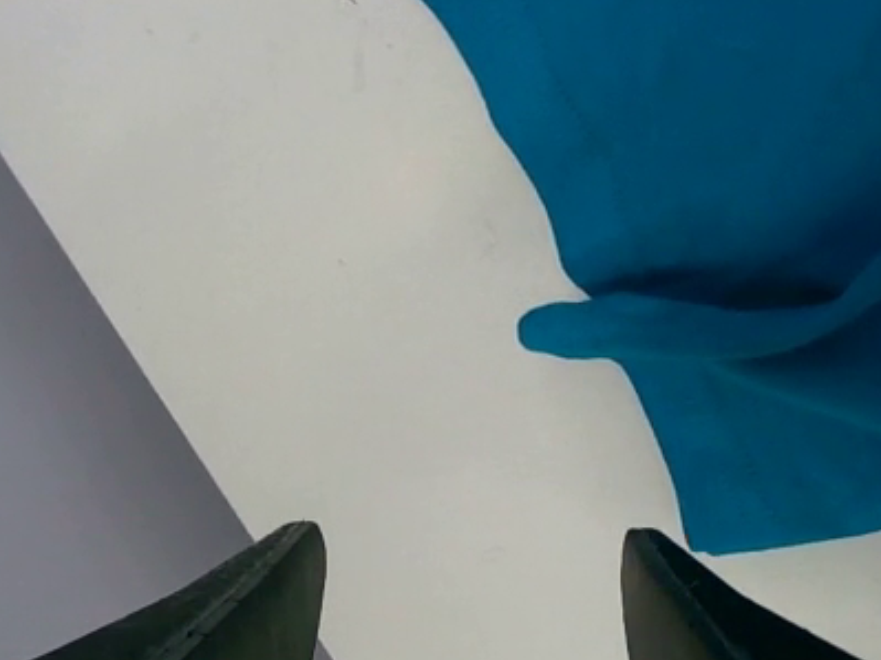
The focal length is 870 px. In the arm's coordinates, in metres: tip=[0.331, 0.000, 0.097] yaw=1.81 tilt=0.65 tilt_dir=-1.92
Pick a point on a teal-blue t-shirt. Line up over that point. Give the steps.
Teal-blue t-shirt: pixel (868, 157)
Where the gripper would land: (659, 367)
Gap right in the image ≈ 0.038 m
Gap up in the image ≈ 0.055 m
Image right, in the arm's axes = (cos(yaw), sin(yaw)) = (cos(1.81), sin(1.81)) = (-0.237, 0.972)
Image up, in the arm's axes = (-sin(yaw), cos(yaw)) = (-0.972, -0.237)
Move = gap right * image right + gap up * image up = 0.038 * (-0.237, 0.972) + 0.055 * (-0.972, -0.237) = (-0.062, 0.024) m
Goal = tip + move = (0.331, 0.000) + (-0.062, 0.024) = (0.269, 0.024) m
Distance to move = sqrt((-0.062)^2 + 0.024^2) = 0.066 m
Lined up before moving (within 0.02 m)? 0.066 >= 0.02, so no
